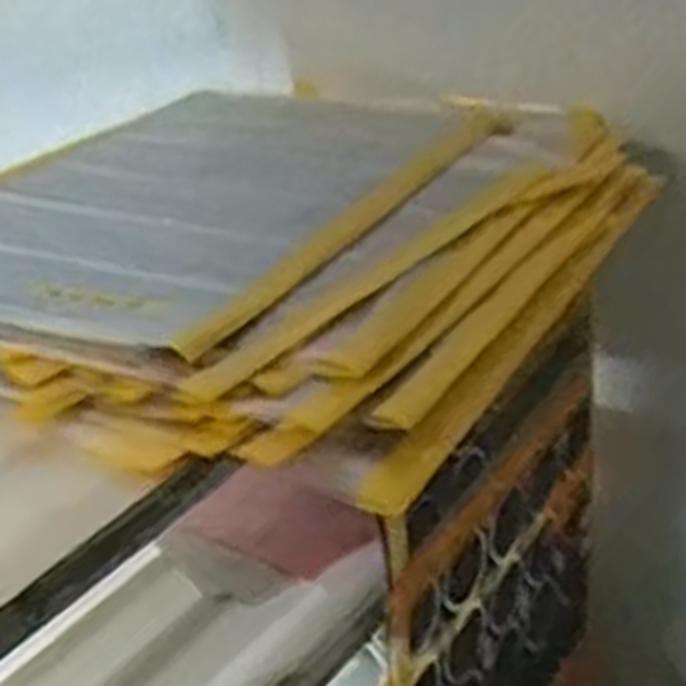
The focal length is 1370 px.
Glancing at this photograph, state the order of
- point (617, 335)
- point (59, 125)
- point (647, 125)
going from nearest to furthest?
1. point (647, 125)
2. point (617, 335)
3. point (59, 125)

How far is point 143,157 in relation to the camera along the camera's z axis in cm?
110.8

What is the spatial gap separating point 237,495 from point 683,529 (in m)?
0.715

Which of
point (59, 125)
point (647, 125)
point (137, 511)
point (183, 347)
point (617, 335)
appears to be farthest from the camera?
point (59, 125)

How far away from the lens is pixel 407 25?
1.350 metres

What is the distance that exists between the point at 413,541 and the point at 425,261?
20.2 cm

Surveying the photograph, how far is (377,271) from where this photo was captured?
91.6 centimetres

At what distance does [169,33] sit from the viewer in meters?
1.428

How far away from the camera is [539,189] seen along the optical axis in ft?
3.356

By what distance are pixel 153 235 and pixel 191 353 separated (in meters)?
0.186

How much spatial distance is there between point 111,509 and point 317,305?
0.227m

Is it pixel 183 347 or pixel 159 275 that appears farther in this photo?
pixel 159 275

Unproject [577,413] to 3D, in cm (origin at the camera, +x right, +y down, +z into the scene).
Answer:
(21.2, 6.4, 124.6)

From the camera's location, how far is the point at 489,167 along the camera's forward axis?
3.508 feet

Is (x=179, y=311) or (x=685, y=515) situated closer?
(x=179, y=311)

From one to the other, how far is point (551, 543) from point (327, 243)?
1.488 feet

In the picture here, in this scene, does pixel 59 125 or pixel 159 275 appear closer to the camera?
pixel 159 275

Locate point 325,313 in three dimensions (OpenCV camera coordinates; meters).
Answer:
(-0.012, -0.019, 0.868)

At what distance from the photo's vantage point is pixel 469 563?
1099 mm

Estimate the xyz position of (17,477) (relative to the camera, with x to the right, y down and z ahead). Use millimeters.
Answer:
(-176, 72, 736)

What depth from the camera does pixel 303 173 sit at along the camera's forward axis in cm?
105.6

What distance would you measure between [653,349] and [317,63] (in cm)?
45.0

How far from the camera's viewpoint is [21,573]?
67.0 cm
